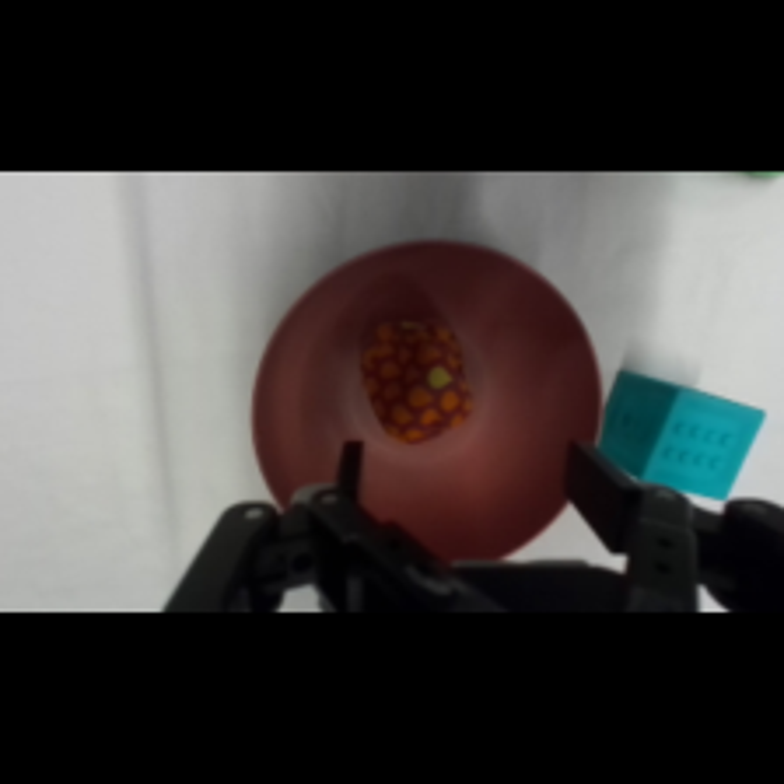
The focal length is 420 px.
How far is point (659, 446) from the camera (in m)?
0.23
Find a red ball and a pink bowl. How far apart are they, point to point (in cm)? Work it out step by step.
Red ball: pixel (418, 379), depth ≈ 24.1 cm
Pink bowl: pixel (316, 351), depth ≈ 23.8 cm
Gap in the image plane ≈ 5.9 cm
Depth gap = 24.1 - 23.8 = 0.3 cm
Distance = √(gap in the image plane² + depth gap²) = √(5.9² + 0.3²) = 5.9 cm
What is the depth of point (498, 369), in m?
0.26
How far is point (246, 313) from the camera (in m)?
0.25
